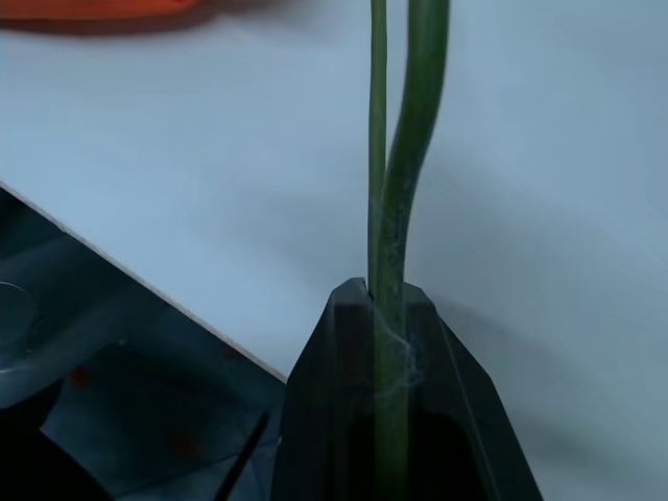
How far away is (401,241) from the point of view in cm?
6.9

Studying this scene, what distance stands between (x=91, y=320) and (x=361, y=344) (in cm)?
27.9

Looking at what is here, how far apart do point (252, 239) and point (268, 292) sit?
0.054 feet

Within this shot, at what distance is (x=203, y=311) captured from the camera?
12.2 centimetres

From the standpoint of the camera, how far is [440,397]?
0.06 meters

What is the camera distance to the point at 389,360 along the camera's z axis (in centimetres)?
6.5

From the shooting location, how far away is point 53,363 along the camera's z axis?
0.26 meters

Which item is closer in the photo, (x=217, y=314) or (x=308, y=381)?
(x=308, y=381)

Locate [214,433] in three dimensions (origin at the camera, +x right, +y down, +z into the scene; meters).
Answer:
(-0.237, 0.376, 0.841)

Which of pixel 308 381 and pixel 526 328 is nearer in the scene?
pixel 308 381

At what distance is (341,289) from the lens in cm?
7.4

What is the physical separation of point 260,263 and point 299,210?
0.063ft

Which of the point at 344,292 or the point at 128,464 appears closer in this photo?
the point at 344,292

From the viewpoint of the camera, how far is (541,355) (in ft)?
0.38

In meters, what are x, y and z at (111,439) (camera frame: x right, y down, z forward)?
(-0.449, 0.388, 0.835)

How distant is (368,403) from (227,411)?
2.854 feet

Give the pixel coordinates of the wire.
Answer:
(381, 188)

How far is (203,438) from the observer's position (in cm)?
84.0
